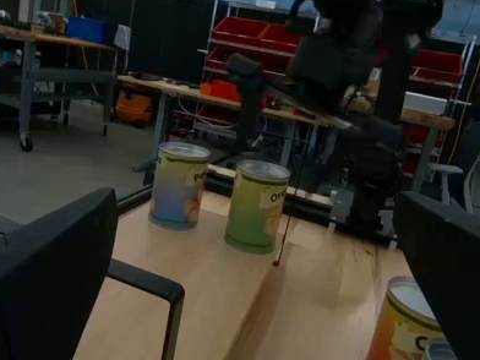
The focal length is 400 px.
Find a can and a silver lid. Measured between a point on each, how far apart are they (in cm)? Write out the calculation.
Can: pixel (181, 168), depth: about 49.1 cm
Silver lid: pixel (263, 169), depth: about 48.6 cm
Gap in the image plane: about 10.1 cm
Depth gap = 49.1 - 48.6 = 0.5 cm
Total distance = sqrt(gap in the image plane^2 + depth gap^2) = sqrt(10.1^2 + 0.5^2) = 10.1 cm
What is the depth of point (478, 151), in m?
2.923
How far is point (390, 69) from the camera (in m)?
0.645
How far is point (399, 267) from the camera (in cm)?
62.5
